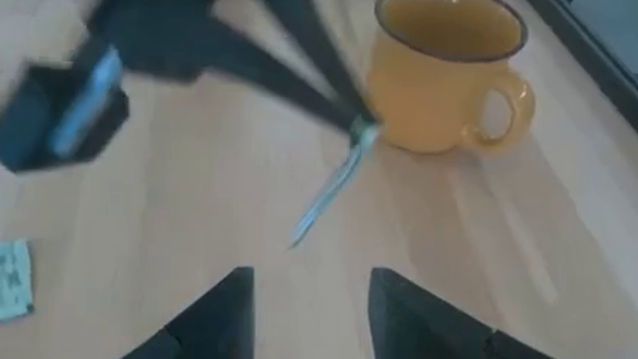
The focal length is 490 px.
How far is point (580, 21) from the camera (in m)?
0.527
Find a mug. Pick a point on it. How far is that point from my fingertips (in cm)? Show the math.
Where the fingertips would meet: pixel (311, 305), depth: about 10.9 cm
Mug: pixel (453, 33), depth: about 38.5 cm
Forward = object depth - fingertip depth = 38.5 - 10.9 = 27.6 cm
Right of the fingertips: about 14.0 cm
Down from the fingertips: about -16.9 cm
Straight-line distance = sqrt(forward^2 + right^2 + down^2) = sqrt(27.6^2 + 14.0^2 + (-16.9)^2) = 35.3 cm
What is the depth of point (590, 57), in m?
0.491
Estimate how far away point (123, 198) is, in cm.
35.9
